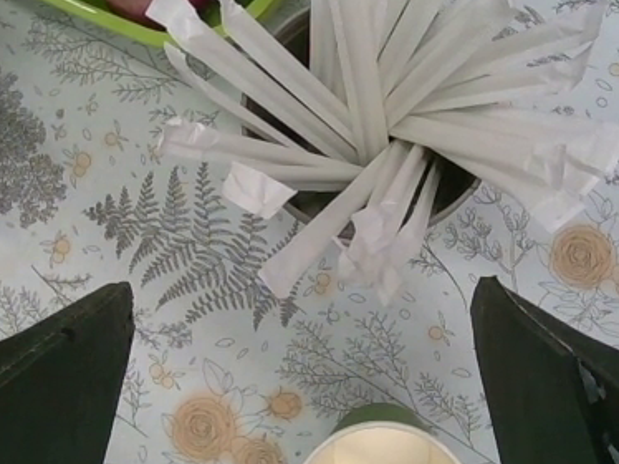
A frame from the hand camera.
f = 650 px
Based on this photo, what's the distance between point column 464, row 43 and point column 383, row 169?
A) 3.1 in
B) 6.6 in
A)
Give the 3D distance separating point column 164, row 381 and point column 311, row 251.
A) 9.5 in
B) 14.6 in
A)
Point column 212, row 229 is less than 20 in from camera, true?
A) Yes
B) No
A)
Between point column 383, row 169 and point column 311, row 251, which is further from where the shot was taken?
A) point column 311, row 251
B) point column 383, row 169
B)
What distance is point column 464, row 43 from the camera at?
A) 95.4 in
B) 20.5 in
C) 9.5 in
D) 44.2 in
C)
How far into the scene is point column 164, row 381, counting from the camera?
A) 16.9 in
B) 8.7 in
A)
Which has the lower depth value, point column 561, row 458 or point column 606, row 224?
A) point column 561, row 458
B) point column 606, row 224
A)
